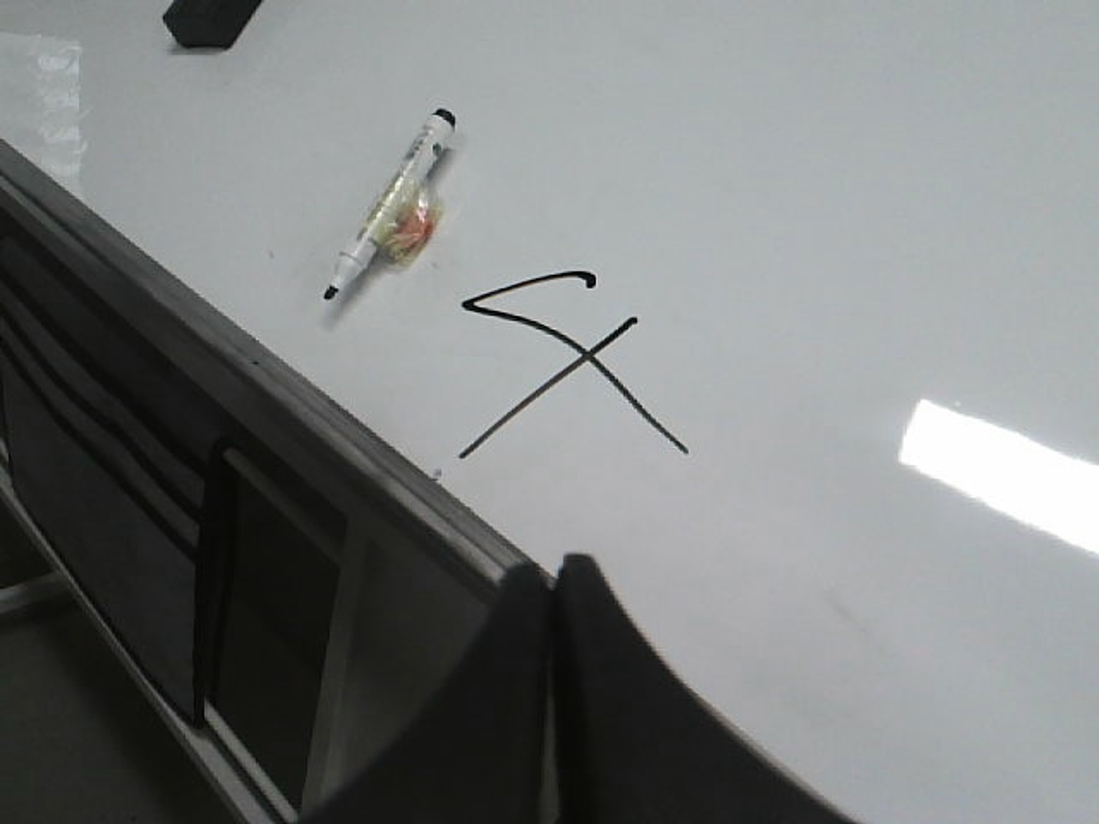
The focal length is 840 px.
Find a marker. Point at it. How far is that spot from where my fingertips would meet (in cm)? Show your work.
Where the fingertips would meet: pixel (561, 622), depth ≈ 11.7 cm
Marker: pixel (437, 133), depth ≈ 48.2 cm
Ahead = object depth - fingertip depth = 48.2 - 11.7 = 36.5 cm
Right of the fingertips ≈ -6.9 cm
Down from the fingertips ≈ -18.1 cm
Distance = sqrt(ahead^2 + right^2 + down^2) = sqrt(36.5^2 + (-6.9)^2 + (-18.1)^2) = 41.3 cm
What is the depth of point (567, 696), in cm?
9.2
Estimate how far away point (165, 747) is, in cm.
111.2
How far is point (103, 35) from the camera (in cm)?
67.6
